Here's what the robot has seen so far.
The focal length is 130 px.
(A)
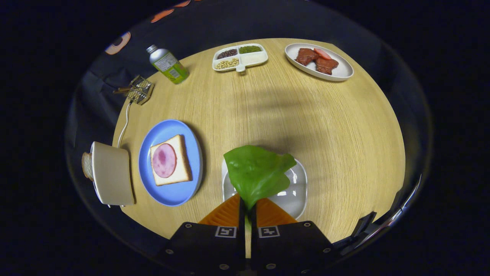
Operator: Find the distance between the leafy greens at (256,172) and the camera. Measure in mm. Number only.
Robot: 135
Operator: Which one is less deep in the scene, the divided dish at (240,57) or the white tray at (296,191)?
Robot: white tray
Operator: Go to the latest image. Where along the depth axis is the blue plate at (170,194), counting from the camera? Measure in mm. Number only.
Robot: 212
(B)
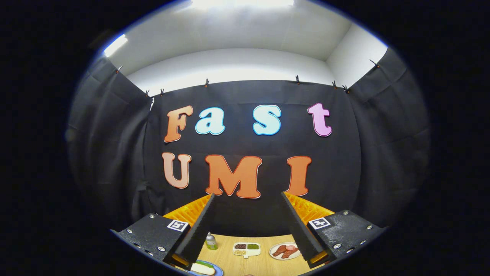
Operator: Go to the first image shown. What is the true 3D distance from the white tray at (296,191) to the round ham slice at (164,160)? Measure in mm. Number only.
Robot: 258
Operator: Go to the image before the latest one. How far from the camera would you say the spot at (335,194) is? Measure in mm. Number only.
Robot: 164
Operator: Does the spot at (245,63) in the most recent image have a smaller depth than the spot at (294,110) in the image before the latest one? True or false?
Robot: false
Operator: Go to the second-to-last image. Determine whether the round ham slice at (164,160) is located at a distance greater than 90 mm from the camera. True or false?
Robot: true
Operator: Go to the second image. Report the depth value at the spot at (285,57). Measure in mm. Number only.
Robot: 1483
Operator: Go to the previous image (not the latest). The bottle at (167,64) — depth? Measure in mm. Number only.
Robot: 218
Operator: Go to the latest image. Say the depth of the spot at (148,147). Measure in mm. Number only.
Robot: 891
